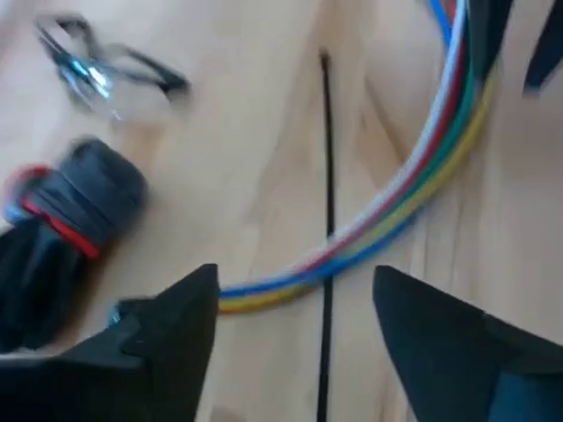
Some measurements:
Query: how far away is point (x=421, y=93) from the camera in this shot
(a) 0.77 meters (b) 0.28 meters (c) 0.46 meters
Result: (b) 0.28 meters
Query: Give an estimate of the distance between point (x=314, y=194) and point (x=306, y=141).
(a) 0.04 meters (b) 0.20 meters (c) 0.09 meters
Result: (a) 0.04 meters
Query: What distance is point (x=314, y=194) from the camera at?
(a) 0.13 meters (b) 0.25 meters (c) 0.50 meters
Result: (b) 0.25 meters
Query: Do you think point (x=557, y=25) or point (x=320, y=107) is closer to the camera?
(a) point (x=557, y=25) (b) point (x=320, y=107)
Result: (a) point (x=557, y=25)
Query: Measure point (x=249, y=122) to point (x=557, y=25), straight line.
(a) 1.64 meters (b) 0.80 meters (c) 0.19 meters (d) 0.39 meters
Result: (c) 0.19 meters
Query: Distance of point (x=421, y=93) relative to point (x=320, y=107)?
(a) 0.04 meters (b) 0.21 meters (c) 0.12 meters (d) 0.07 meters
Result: (d) 0.07 meters
